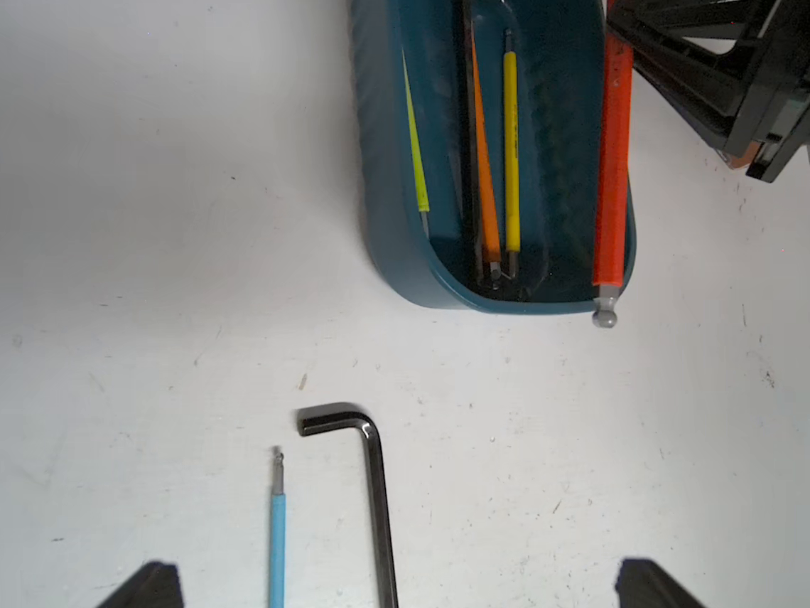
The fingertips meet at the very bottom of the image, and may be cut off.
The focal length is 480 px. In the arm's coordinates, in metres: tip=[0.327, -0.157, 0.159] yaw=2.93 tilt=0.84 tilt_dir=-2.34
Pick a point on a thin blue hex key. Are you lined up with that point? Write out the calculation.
Thin blue hex key: at (277, 593)
Spot straight below the gripper: (236, 489)
Gap right in the picture ≈ 0.020 m
Gap up in the picture ≈ -0.043 m
Picture right, in the arm's axes = (cos(yaw), sin(yaw)) = (cos(2.93), sin(2.93)) = (-0.978, 0.210)
Picture up, in the arm's axes = (-sin(yaw), cos(yaw)) = (-0.210, -0.978)
Move = gap right · picture right + gap up · picture up = 0.020 · (-0.978, 0.210) + (-0.043) · (-0.210, -0.978) = (-0.011, 0.046) m
Target = tip + move = (0.327, -0.157) + (-0.011, 0.046) = (0.316, -0.111) m
Length of the move = √((-0.011)² + 0.046²) = 0.047 m
Lined up (within 0.02 m)? 0.047 ≥ 0.02, so no
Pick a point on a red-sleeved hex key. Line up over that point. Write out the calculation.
Red-sleeved hex key: at (613, 148)
Spot straight below the gripper: (236, 489)
Gap right in the picture ≈ 0.141 m
Gap up in the picture ≈ 0.148 m
Picture right, in the arm's axes = (cos(yaw), sin(yaw)) = (cos(2.93), sin(2.93)) = (-0.978, 0.210)
Picture up, in the arm's axes = (-sin(yaw), cos(yaw)) = (-0.210, -0.978)
Move = gap right · picture right + gap up · picture up = 0.141 · (-0.978, 0.210) + 0.148 · (-0.210, -0.978) = (-0.169, -0.115) m
Target = tip + move = (0.327, -0.157) + (-0.169, -0.115) = (0.158, -0.272) m
Length of the move = √((-0.169)² + (-0.115)²) = 0.204 m
Lined up before the move (within 0.02 m)? 0.204 ≥ 0.02, so no
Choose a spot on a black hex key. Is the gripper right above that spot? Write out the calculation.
Black hex key: at (384, 555)
Spot straight below the gripper: (236, 489)
Gap right in the picture ≈ 0.074 m
Gap up in the picture ≈ -0.034 m
Picture right, in the arm's axes = (cos(yaw), sin(yaw)) = (cos(2.93), sin(2.93)) = (-0.978, 0.210)
Picture up, in the arm's axes = (-sin(yaw), cos(yaw)) = (-0.210, -0.978)
Move = gap right · picture right + gap up · picture up = 0.074 · (-0.978, 0.210) + (-0.034) · (-0.210, -0.978) = (-0.065, 0.049) m
Target = tip + move = (0.327, -0.157) + (-0.065, 0.049) = (0.262, -0.108) m
Length of the move = √((-0.065)² + 0.049²) = 0.081 m
Lined up (within 0.02 m)? 0.081 ≥ 0.02, so no
